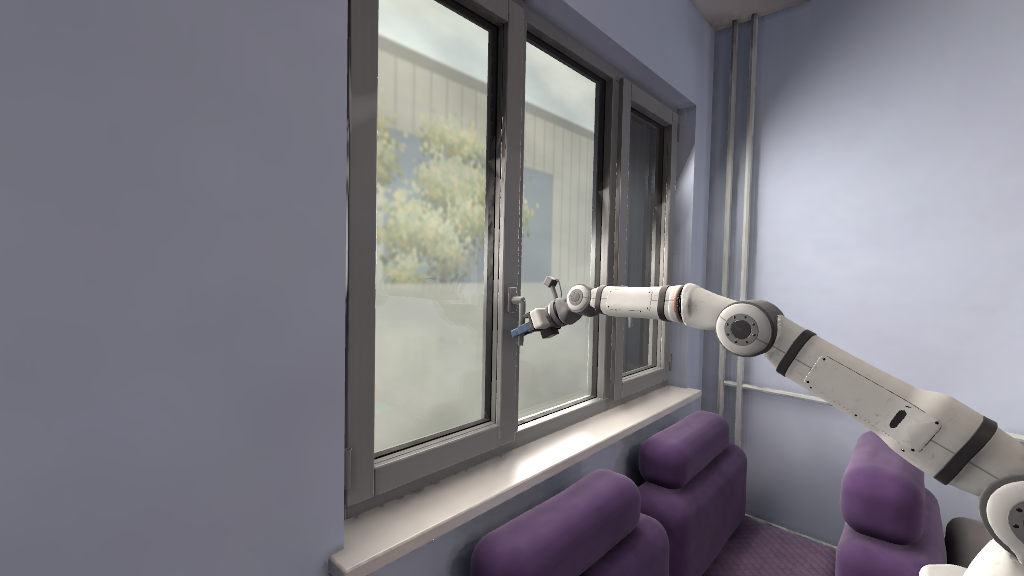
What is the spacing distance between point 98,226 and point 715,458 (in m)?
1.90

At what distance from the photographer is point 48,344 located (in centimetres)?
53.4

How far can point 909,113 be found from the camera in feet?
5.49

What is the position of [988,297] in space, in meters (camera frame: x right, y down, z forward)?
(1.634, 0.033, 1.543)

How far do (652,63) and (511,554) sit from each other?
164.9 cm

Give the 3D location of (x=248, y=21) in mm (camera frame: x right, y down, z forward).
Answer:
(-396, -401, 676)

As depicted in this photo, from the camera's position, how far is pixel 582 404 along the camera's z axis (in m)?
1.59

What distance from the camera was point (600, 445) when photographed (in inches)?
54.28

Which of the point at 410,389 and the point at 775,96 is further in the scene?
the point at 410,389

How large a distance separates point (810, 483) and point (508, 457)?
4.817 feet

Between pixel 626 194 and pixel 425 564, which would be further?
pixel 626 194

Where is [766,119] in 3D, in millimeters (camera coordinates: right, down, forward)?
(1125, -745, 1989)

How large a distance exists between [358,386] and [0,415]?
1.580ft

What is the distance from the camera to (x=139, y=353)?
597 mm

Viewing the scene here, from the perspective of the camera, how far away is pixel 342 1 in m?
0.78

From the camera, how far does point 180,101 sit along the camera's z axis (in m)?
0.62

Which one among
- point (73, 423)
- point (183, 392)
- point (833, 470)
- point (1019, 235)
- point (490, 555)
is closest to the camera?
point (73, 423)

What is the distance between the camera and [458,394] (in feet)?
11.06

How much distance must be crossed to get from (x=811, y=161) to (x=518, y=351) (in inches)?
60.53

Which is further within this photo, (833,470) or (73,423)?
(833,470)

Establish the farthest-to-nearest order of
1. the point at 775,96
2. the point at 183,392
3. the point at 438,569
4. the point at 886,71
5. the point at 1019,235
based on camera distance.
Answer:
the point at 775,96 > the point at 886,71 > the point at 1019,235 > the point at 438,569 > the point at 183,392

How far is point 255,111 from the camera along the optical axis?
0.69 m

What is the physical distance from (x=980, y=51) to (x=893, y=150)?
372 mm
